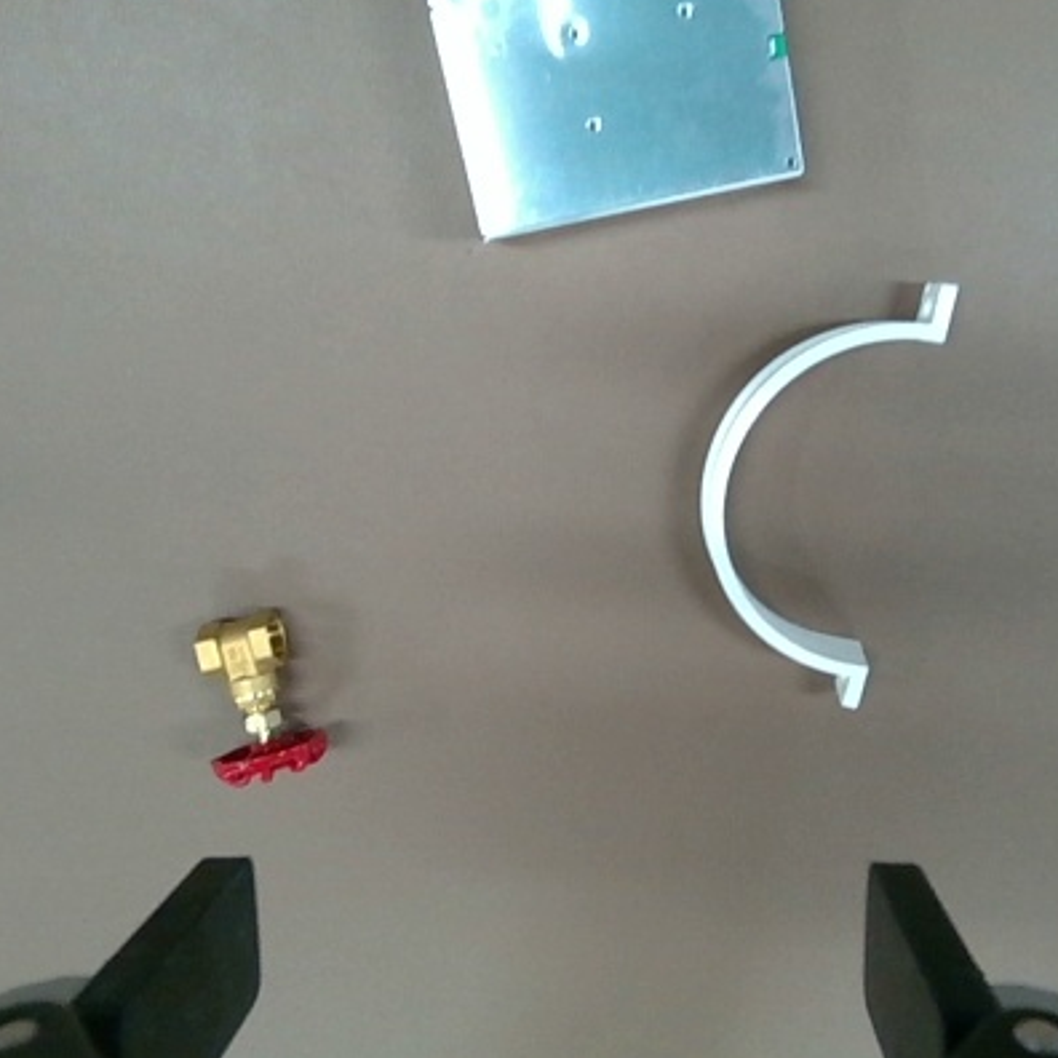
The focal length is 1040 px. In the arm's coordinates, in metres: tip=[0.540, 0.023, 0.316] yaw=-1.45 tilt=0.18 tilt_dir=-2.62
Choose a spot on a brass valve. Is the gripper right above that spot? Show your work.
Brass valve: at (247, 650)
Going straight down, the gripper lands at: (552, 485)
Gap right in the picture ~ -0.140 m
Gap up in the picture ~ -0.068 m
Picture right, in the arm's axes = (cos(yaw), sin(yaw)) = (cos(-1.45), sin(-1.45)) = (0.121, -0.993)
Picture up, in the arm's axes = (-sin(yaw), cos(yaw)) = (0.993, 0.121)
Move = gap right * picture right + gap up * picture up = -0.140 * (0.121, -0.993) + (-0.068) * (0.993, 0.121) = (-0.084, 0.131) m
Target = tip + move = (0.540, 0.023) + (-0.084, 0.131) = (0.456, 0.154) m
Distance to move = sqrt((-0.084)**2 + 0.131**2) = 0.156 m
Lined up (within 0.02 m)? 0.156 >= 0.02, so no
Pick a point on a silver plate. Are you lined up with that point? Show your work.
Silver plate: at (613, 62)
Going straight down, the gripper lands at: (552, 485)
Gap right in the picture ~ 0.028 m
Gap up in the picture ~ 0.173 m
Picture right, in the arm's axes = (cos(yaw), sin(yaw)) = (cos(-1.45), sin(-1.45)) = (0.121, -0.993)
Picture up, in the arm's axes = (-sin(yaw), cos(yaw)) = (0.993, 0.121)
Move = gap right * picture right + gap up * picture up = 0.028 * (0.121, -0.993) + 0.173 * (0.993, 0.121) = (0.175, -0.007) m
Target = tip + move = (0.540, 0.023) + (0.175, -0.007) = (0.715, 0.016) m
Distance to move = sqrt(0.175**2 + (-0.007)**2) = 0.175 m
Lined up (within 0.02 m)? 0.175 >= 0.02, so no
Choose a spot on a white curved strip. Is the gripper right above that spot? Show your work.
White curved strip: at (834, 655)
Going straight down, the gripper lands at: (552, 485)
Gap right in the picture ~ 0.129 m
Gap up in the picture ~ -0.082 m
Picture right, in the arm's axes = (cos(yaw), sin(yaw)) = (cos(-1.45), sin(-1.45)) = (0.121, -0.993)
Picture up, in the arm's axes = (-sin(yaw), cos(yaw)) = (0.993, 0.121)
Move = gap right * picture right + gap up * picture up = 0.129 * (0.121, -0.993) + (-0.082) * (0.993, 0.121) = (-0.066, -0.138) m
Target = tip + move = (0.540, 0.023) + (-0.066, -0.138) = (0.474, -0.115) m
Distance to move = sqrt((-0.066)**2 + (-0.138)**2) = 0.153 m
Lined up (within 0.02 m)? 0.153 >= 0.02, so no
